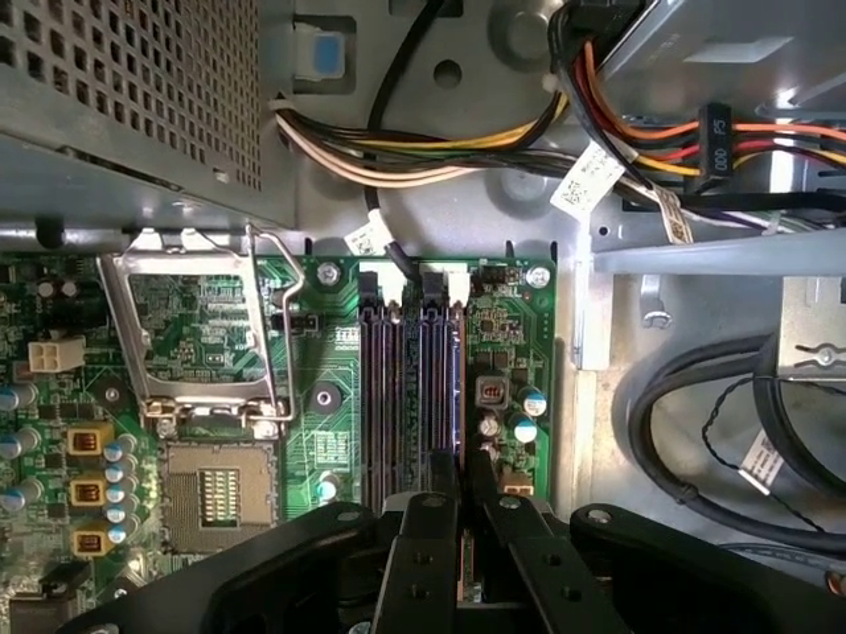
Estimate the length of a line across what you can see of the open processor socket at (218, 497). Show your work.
Real size ≈ 3.9 cm
Opposite edges: (165, 497), (275, 497)
Size in pixels = 275 − 165 = 110 px
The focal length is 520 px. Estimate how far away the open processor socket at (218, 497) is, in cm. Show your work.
Depth = focal length × real size ÷ size in pixels = 520 × 3.9 ÷ 110 = 18.4 cm
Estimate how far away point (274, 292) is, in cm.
17.2
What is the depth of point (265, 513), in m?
0.186
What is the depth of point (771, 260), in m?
0.088
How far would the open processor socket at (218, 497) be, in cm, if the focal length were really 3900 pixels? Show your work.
Depth = focal length × real size ÷ size in pixels = 3900 × 3.9 ÷ 110 = 138.3 cm
